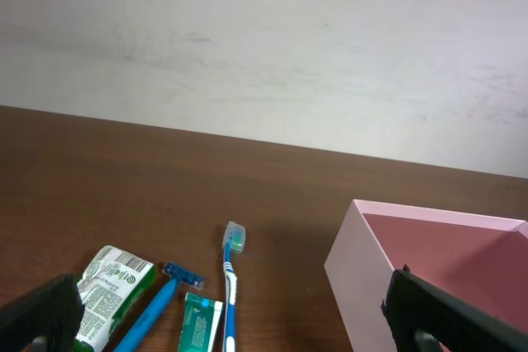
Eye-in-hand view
If a pointer landed on the toothpaste tube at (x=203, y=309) when it was meant for the green packet at (x=119, y=274), which direction would correct it, right or left?
(1) right
(2) left
=> (2) left
If a laser dot intended for the toothpaste tube fell on the green packet at (x=119, y=274), would the dot be off to the left or right of where it should be?
(1) right
(2) left
=> (2) left
